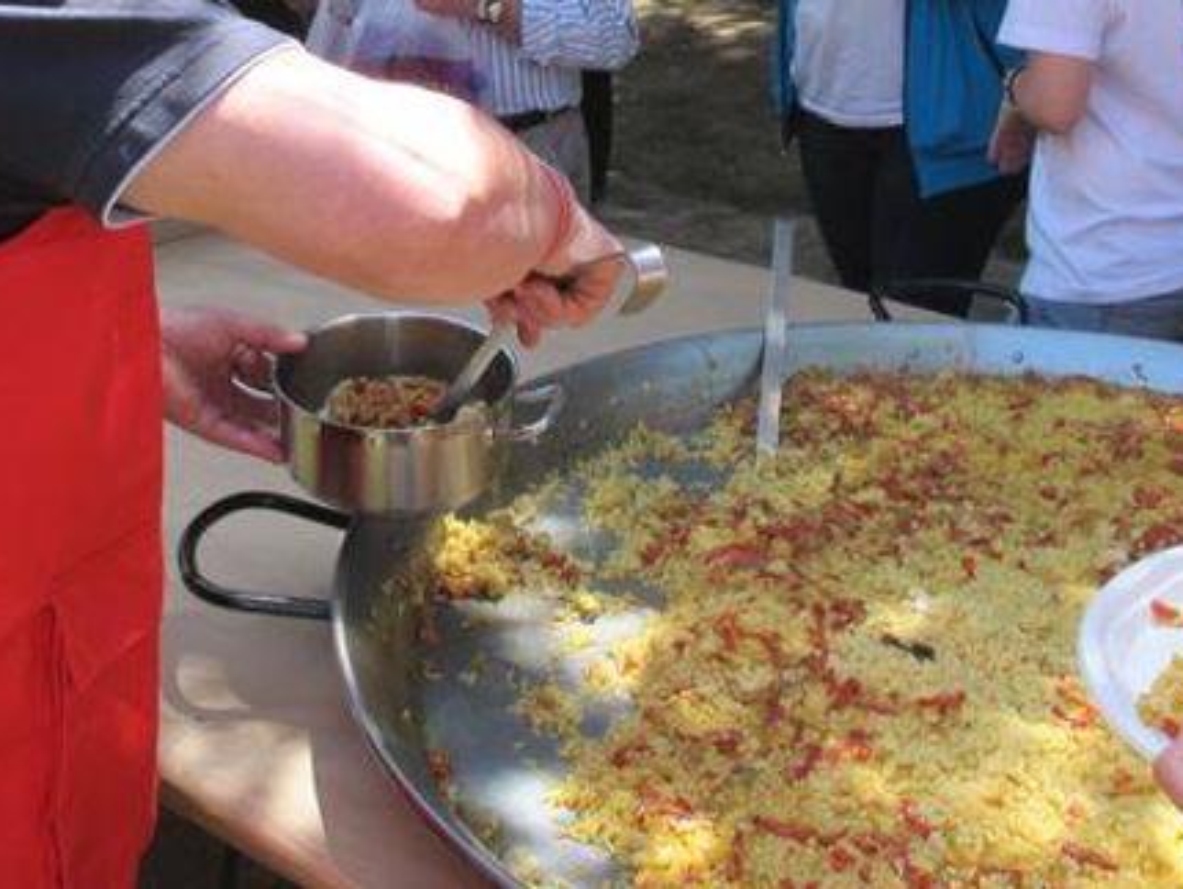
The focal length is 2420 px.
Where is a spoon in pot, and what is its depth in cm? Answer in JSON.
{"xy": [507, 331], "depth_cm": 205.8}
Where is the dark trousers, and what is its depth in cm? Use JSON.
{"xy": [895, 210], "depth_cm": 383.5}
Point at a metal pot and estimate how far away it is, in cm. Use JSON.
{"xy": [411, 450], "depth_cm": 205.5}
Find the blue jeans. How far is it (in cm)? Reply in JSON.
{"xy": [1170, 309], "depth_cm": 304.3}
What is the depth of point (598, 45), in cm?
328.6
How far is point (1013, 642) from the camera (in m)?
2.255
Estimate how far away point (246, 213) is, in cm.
152.5
